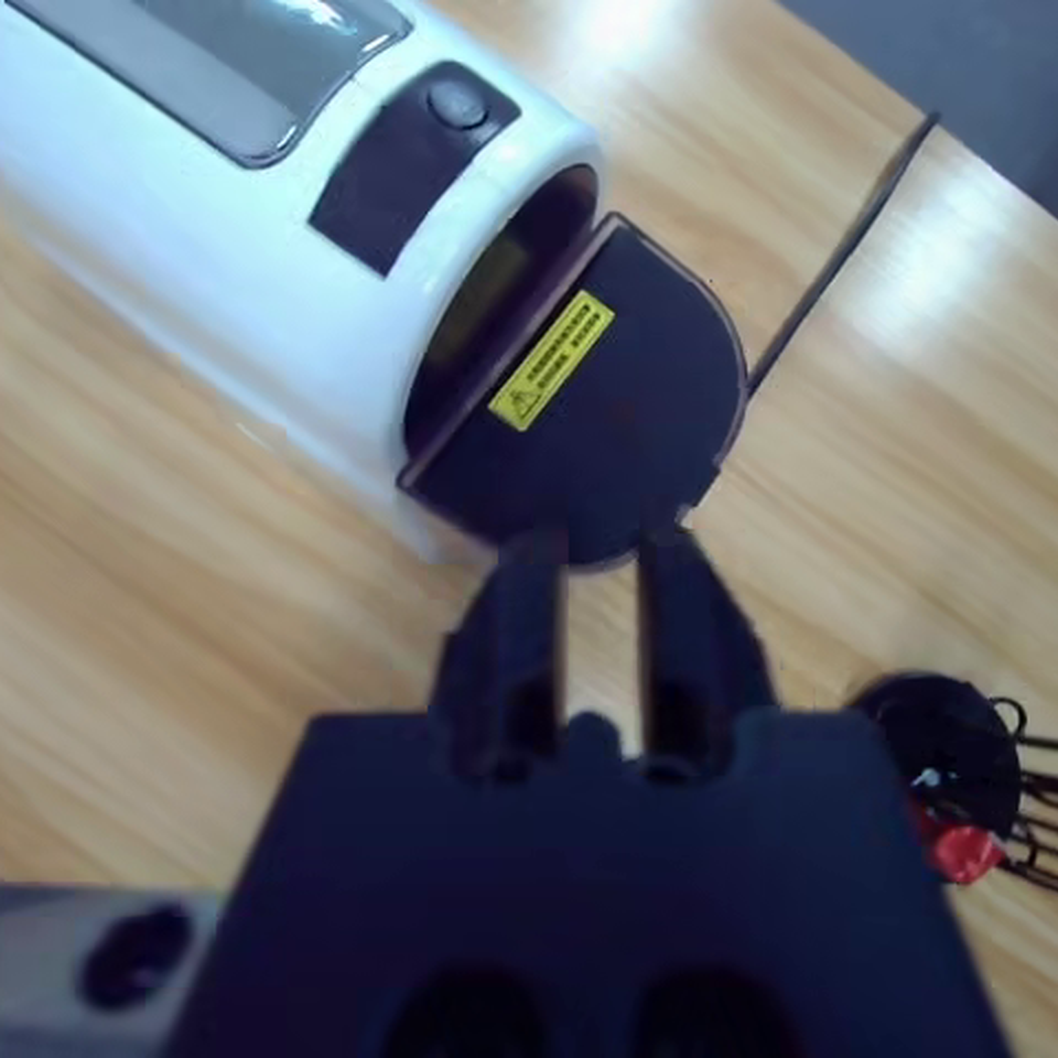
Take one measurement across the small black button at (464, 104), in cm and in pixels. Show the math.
Real size ≈ 1.2 cm
Endpoints: (428, 104), (486, 104)
Size in pixels = 486 − 428 = 58 px
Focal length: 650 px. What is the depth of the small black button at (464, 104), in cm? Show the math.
Depth = focal length × real size ÷ size in pixels = 650 × 1.2 ÷ 58 = 13.4 cm
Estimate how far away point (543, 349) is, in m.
0.185
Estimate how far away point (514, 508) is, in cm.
17.8
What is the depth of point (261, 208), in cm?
13.3
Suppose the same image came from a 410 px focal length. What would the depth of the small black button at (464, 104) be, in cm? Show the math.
Depth = focal length × real size ÷ size in pixels = 410 × 1.2 ÷ 58 = 8.5 cm
